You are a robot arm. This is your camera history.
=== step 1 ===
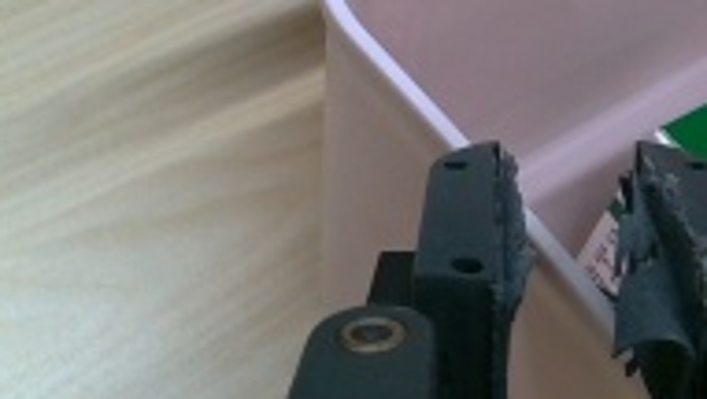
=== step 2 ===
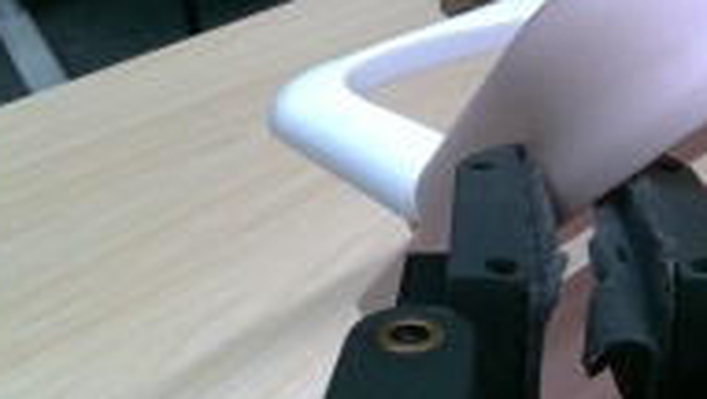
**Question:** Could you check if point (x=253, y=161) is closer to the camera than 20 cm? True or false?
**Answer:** False.

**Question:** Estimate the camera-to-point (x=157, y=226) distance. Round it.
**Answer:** 45 cm.

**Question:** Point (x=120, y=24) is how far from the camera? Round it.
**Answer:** 177 cm.

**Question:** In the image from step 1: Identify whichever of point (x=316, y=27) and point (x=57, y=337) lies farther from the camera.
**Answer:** Point (x=316, y=27).

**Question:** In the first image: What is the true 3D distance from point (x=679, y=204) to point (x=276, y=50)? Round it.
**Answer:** 22 cm.

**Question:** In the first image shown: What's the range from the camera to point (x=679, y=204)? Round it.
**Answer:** 8 cm.

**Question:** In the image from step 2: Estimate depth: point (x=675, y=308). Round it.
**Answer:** 7 cm.

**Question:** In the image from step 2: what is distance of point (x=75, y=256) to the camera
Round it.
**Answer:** 44 cm.

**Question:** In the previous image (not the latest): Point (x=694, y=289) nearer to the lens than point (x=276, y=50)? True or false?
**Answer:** True.

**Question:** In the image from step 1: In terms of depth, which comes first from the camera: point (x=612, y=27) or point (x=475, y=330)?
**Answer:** Point (x=475, y=330).

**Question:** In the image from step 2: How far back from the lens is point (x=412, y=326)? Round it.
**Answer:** 7 cm.

